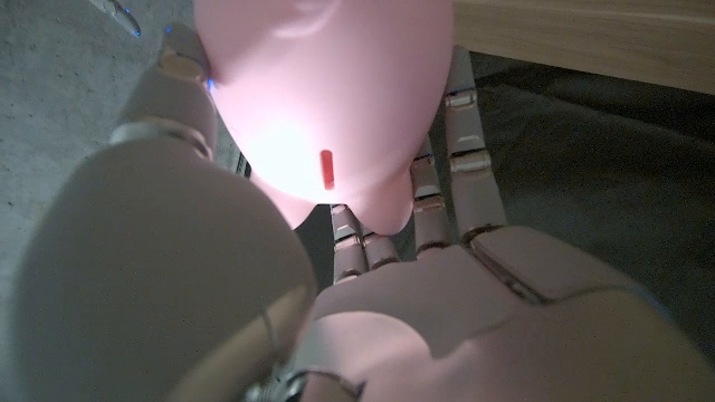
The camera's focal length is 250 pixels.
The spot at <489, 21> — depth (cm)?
approx. 41.5 cm
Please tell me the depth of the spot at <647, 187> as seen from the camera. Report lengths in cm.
approx. 40.2 cm
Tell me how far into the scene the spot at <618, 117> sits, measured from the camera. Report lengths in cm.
approx. 42.4 cm
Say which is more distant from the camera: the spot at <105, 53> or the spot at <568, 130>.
the spot at <105, 53>
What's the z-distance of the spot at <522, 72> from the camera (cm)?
approx. 50.0 cm
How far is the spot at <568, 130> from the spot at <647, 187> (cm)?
approx. 14.0 cm
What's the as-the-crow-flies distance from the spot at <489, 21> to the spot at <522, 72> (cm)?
approx. 14.5 cm
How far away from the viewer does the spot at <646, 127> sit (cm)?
approx. 40.6 cm
